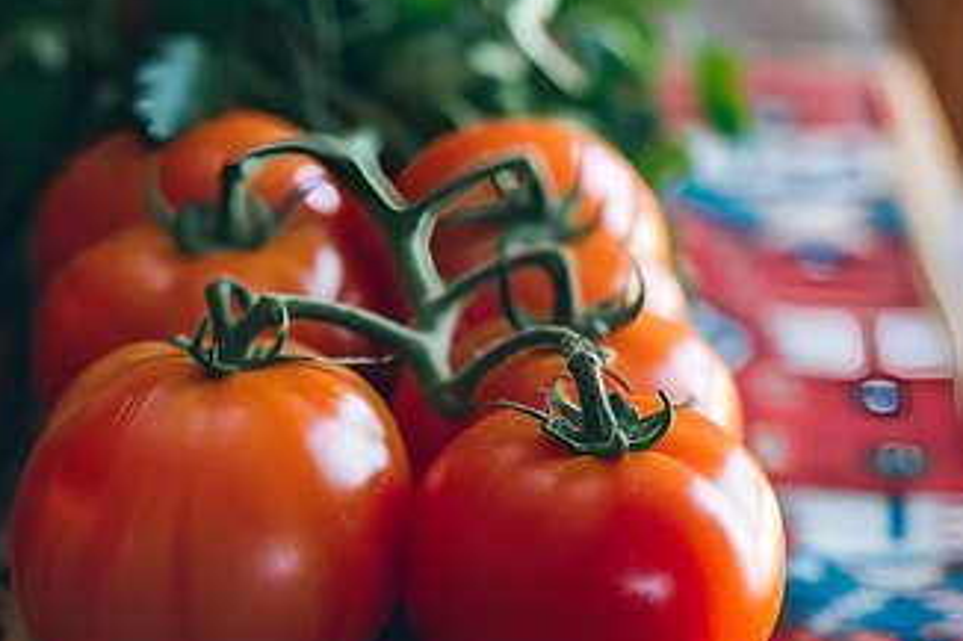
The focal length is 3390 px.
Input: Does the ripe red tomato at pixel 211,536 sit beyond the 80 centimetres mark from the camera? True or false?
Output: false
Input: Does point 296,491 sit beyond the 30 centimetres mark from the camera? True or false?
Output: true
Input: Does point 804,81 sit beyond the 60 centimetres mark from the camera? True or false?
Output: true
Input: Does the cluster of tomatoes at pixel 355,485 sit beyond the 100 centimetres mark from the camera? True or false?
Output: false
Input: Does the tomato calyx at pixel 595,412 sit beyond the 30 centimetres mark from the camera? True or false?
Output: true
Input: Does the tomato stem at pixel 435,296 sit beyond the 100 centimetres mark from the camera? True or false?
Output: false
